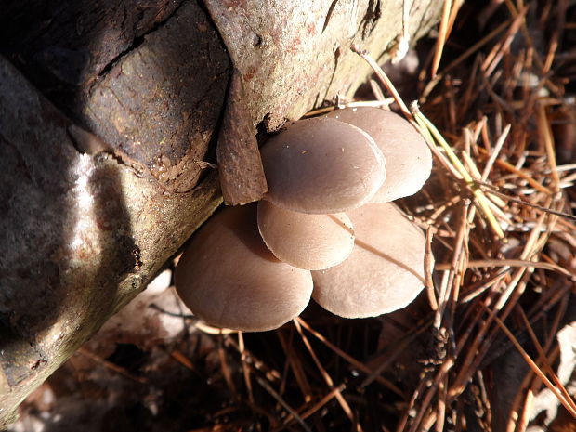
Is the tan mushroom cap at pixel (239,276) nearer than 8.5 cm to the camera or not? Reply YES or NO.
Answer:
NO
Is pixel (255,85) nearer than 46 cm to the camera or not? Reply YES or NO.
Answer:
YES
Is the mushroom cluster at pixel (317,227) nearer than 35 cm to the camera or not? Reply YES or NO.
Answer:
YES
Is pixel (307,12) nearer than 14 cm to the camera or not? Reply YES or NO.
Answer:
NO
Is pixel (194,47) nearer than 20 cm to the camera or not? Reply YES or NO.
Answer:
YES
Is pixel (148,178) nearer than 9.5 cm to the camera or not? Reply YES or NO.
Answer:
NO
